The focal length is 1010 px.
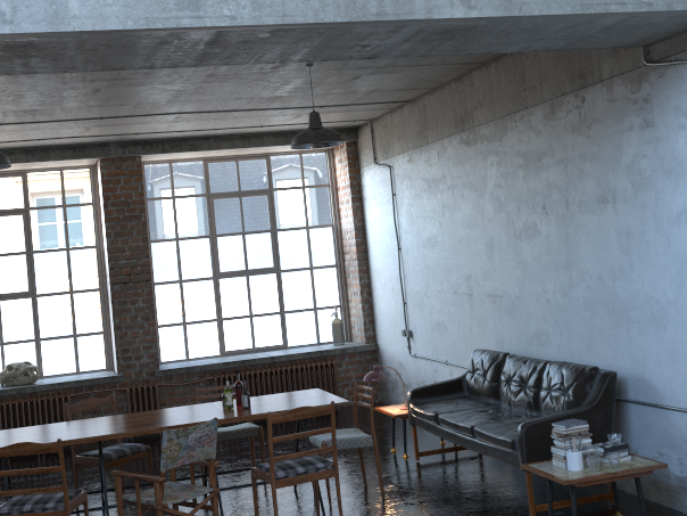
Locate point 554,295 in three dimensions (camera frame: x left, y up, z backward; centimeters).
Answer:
(-190, -33, -916)

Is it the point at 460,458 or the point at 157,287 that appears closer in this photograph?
the point at 460,458

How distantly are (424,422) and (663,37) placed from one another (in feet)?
14.6

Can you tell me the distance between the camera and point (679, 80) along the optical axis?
707cm

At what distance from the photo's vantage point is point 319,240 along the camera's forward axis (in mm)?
14962

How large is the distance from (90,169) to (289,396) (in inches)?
246

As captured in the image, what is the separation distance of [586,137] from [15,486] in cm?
694

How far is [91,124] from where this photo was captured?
37.9 ft

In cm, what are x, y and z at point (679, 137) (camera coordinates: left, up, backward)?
(-237, 85, -714)

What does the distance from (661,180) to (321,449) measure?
329 centimetres

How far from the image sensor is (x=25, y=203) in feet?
45.2

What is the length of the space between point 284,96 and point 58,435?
450 centimetres

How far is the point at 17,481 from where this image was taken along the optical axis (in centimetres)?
1112

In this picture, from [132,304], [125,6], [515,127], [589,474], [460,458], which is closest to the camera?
[125,6]

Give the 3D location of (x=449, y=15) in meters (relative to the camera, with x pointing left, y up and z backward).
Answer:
(-0.61, 1.40, -5.76)

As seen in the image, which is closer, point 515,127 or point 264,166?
point 515,127

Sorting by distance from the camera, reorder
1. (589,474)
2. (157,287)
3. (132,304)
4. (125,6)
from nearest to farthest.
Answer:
(125,6) < (589,474) < (132,304) < (157,287)

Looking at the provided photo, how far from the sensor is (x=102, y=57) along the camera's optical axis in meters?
5.87

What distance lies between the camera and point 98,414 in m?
13.3

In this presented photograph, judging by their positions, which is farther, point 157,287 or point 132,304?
point 157,287

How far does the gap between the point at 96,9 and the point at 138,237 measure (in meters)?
8.44

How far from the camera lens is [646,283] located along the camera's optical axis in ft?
25.4

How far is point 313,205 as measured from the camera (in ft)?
49.0
